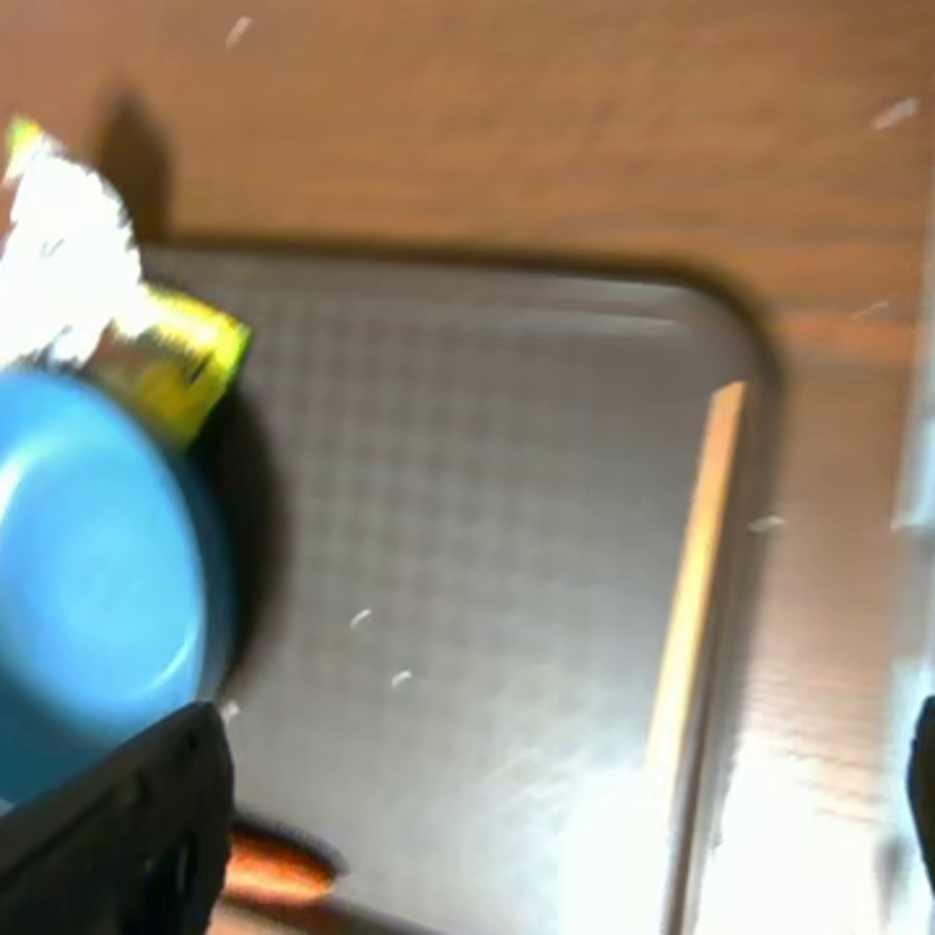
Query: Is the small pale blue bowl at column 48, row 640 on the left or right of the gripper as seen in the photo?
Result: Left.
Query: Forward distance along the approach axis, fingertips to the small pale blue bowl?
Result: Around 279 millimetres.
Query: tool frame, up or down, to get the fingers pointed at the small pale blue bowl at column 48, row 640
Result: Down.
